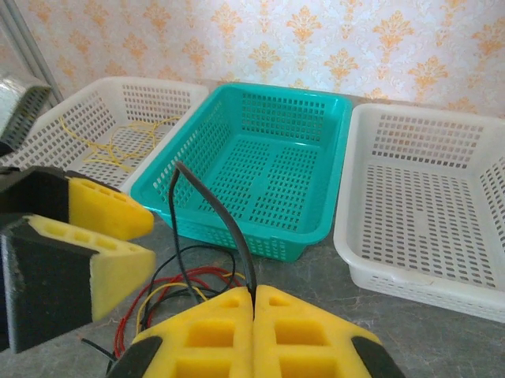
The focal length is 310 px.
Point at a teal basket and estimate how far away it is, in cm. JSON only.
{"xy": [263, 145], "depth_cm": 63.8}
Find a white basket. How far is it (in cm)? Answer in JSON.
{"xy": [420, 235], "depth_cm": 45.8}
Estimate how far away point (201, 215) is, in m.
0.371
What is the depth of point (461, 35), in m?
0.462
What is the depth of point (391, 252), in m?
0.438
